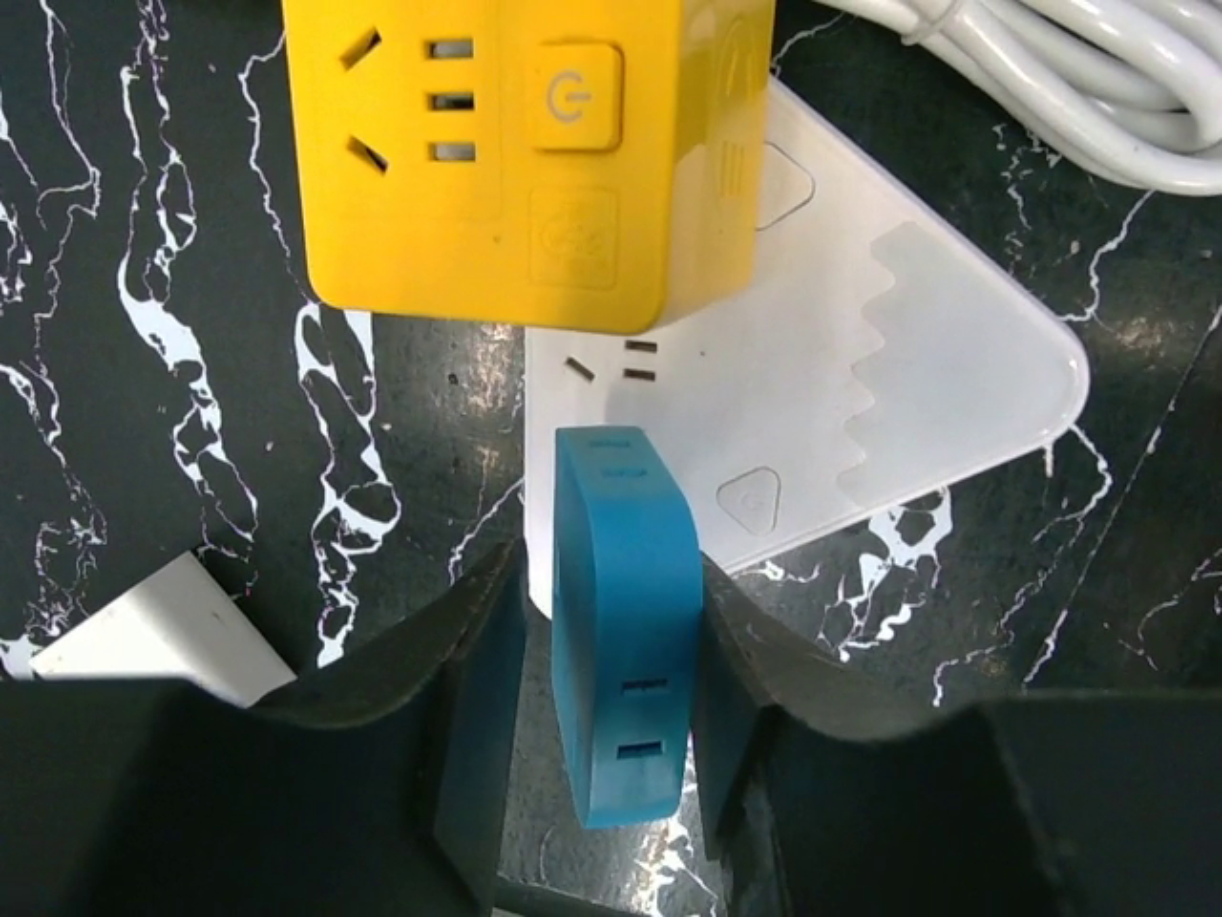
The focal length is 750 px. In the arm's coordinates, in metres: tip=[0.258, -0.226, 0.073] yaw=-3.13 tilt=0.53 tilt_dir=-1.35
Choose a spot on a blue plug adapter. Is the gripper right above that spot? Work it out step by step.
Blue plug adapter: at (631, 574)
Going straight down, the gripper lands at: (604, 562)
Gap right in the picture ~ 0.008 m
Gap up in the picture ~ 0.017 m
Picture right, in the arm's axes = (cos(yaw), sin(yaw)) = (cos(-3.13), sin(-3.13)) = (-1.000, -0.012)
Picture up, in the arm's axes = (-sin(yaw), cos(yaw)) = (0.012, -1.000)
Move = gap right * picture right + gap up * picture up = 0.008 * (-1.000, -0.012) + 0.017 * (0.012, -1.000) = (-0.008, -0.017) m
Target = tip + move = (0.258, -0.226) + (-0.008, -0.017) = (0.250, -0.243) m
Length of the move = sqrt((-0.008)**2 + (-0.017)**2) = 0.019 m
Lined up (within 0.02 m)? 0.019 < 0.02, so yes
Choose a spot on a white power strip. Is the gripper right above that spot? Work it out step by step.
White power strip: at (881, 367)
Going straight down, the gripper lands at: (604, 562)
Gap right in the picture ~ 0.051 m
Gap up in the picture ~ 0.038 m
Picture right, in the arm's axes = (cos(yaw), sin(yaw)) = (cos(-3.13), sin(-3.13)) = (-1.000, -0.012)
Picture up, in the arm's axes = (-sin(yaw), cos(yaw)) = (0.012, -1.000)
Move = gap right * picture right + gap up * picture up = 0.051 * (-1.000, -0.012) + 0.038 * (0.012, -1.000) = (-0.051, -0.039) m
Target = tip + move = (0.258, -0.226) + (-0.051, -0.039) = (0.207, -0.265) m
Length of the move = sqrt((-0.051)**2 + (-0.039)**2) = 0.064 m
Lined up (within 0.02 m)? 0.064 >= 0.02, so no
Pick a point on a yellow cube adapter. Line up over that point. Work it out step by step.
Yellow cube adapter: at (516, 161)
Going straight down, the gripper lands at: (604, 562)
Gap right in the picture ~ -0.008 m
Gap up in the picture ~ 0.073 m
Picture right, in the arm's axes = (cos(yaw), sin(yaw)) = (cos(-3.13), sin(-3.13)) = (-1.000, -0.012)
Picture up, in the arm's axes = (-sin(yaw), cos(yaw)) = (0.012, -1.000)
Move = gap right * picture right + gap up * picture up = -0.008 * (-1.000, -0.012) + 0.073 * (0.012, -1.000) = (0.009, -0.073) m
Target = tip + move = (0.258, -0.226) + (0.009, -0.073) = (0.267, -0.299) m
Length of the move = sqrt(0.009**2 + (-0.073)**2) = 0.074 m
Already lined up (within 0.02 m)? 0.074 >= 0.02, so no
